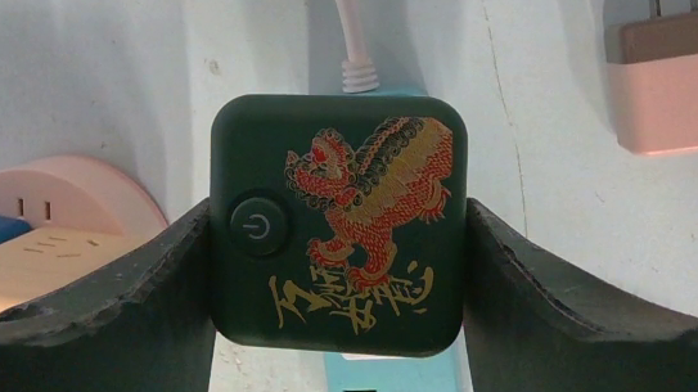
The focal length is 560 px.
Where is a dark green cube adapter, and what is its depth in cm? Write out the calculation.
Pixel: (338, 222)
Opposite edges: (209, 222), (465, 227)
Span in the image = sqrt((465 - 209)**2 + (227 - 222)**2) = 256 px
Real span ~ 5.5 cm
Depth = focal length * real span / span in the image = 560 * 5.5 / 256 = 12.0 cm
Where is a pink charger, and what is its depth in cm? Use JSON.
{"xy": [688, 76], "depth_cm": 17.3}
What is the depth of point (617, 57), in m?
0.182
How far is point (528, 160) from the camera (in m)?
0.212
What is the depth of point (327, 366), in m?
0.208
